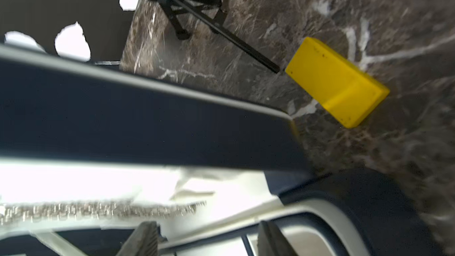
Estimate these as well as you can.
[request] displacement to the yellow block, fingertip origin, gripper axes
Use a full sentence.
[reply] Getting the fingertips onto the yellow block requires moving 8.5cm right, 3.3cm up and 7.3cm forward.
